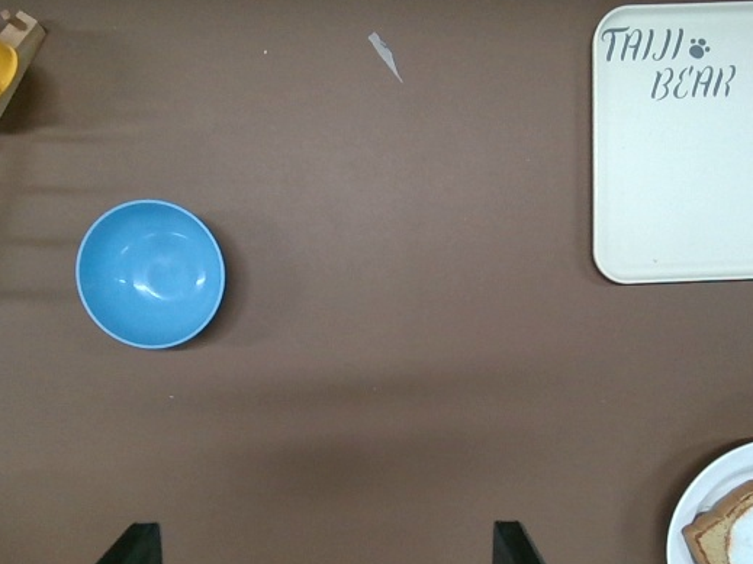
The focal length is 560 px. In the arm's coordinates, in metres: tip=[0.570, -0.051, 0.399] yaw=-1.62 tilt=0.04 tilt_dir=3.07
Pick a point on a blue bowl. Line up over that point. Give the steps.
Blue bowl: pixel (148, 260)
Where the gripper would land: (354, 332)
Error right in the picture ≈ -0.197 m
Error up in the picture ≈ 0.076 m
Picture right, in the arm's axes = (cos(yaw), sin(yaw)) = (cos(-1.62), sin(-1.62)) = (-0.049, -0.999)
Picture up, in the arm's axes = (-sin(yaw), cos(yaw)) = (0.999, -0.049)
Move = error right * picture right + error up * picture up = -0.197 * (-0.049, -0.999) + 0.076 * (0.999, -0.049) = (0.086, 0.193) m
New position = tip + move = (0.570, -0.051) + (0.086, 0.193) = (0.656, 0.142) m
Length of the move = sqrt(0.086^2 + 0.193^2) = 0.211 m
Already lined up (within 0.02 m)? 0.211 >= 0.02, so no
